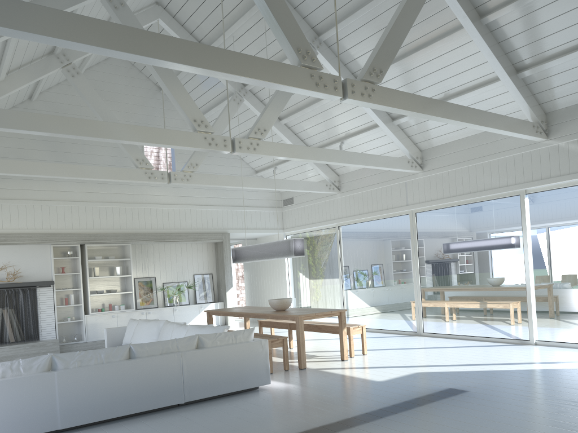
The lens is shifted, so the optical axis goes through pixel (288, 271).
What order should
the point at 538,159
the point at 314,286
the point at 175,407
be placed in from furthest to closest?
the point at 314,286 > the point at 538,159 > the point at 175,407

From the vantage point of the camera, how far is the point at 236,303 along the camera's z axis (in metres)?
15.6

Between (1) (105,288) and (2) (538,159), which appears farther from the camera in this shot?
(1) (105,288)

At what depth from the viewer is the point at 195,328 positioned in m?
6.64

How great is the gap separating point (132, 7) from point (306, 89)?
5185 millimetres

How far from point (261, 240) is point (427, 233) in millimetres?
5734

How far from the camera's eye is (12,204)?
9.38 meters

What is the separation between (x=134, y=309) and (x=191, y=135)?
209 inches

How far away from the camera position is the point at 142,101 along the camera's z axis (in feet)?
35.9

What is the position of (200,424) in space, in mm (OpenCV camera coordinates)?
(-815, 1421, 4592)

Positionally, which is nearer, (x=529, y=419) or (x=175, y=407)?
(x=529, y=419)

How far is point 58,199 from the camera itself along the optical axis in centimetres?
987

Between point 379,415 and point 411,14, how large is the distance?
4440 millimetres

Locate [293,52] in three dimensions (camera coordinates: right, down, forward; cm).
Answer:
(5, -206, 470)

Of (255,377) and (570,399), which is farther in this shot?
(255,377)

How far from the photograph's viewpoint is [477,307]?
27.8 ft

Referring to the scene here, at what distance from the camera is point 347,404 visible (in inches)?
196

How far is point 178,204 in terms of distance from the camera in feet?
37.2

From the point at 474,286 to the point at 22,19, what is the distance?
24.4 feet

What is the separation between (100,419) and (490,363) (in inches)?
189

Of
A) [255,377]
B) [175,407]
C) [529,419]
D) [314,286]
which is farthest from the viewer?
[314,286]

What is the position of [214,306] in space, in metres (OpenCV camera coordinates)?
(-1.78, 0.84, 11.82)

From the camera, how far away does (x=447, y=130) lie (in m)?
8.53
